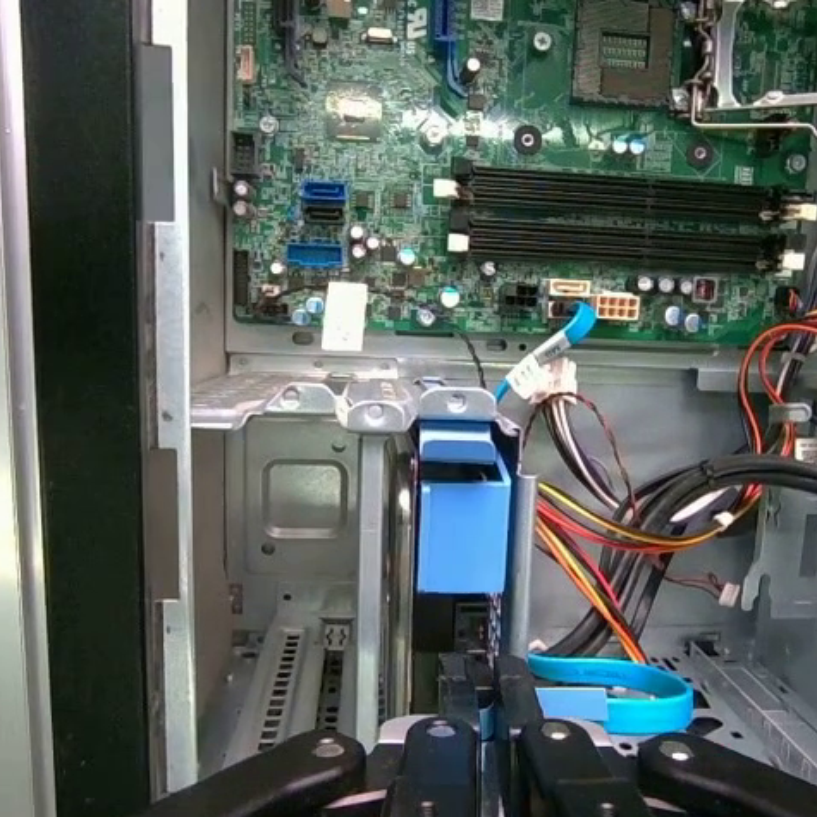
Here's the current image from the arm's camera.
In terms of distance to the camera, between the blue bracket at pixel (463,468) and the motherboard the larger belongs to the motherboard.
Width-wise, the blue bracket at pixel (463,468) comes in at 21 millimeters.
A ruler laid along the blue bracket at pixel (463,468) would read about 40 millimeters.
